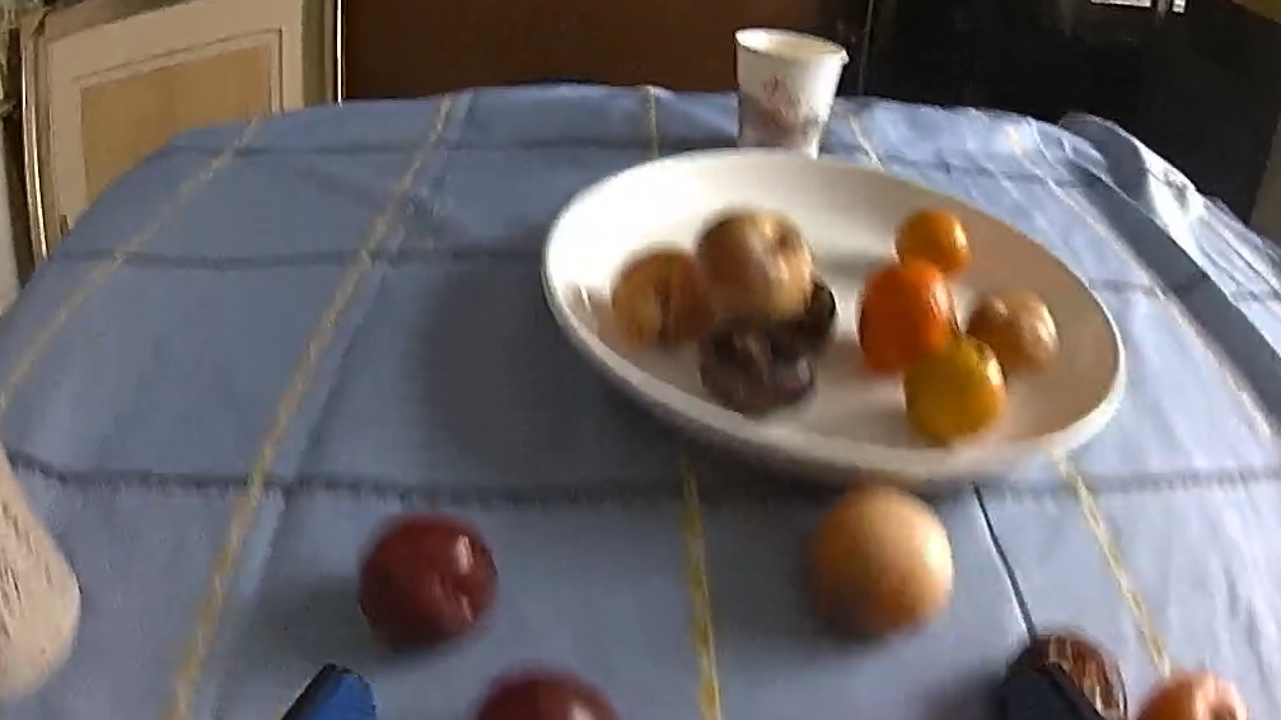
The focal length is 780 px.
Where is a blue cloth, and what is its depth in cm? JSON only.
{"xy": [295, 332], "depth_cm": 32.1}
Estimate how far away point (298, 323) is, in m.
0.326
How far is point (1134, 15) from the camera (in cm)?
108.6
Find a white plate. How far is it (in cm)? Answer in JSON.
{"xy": [840, 218], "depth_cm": 41.5}
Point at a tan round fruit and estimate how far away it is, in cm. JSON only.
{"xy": [882, 569], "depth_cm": 21.8}
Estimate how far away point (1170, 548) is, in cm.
26.8
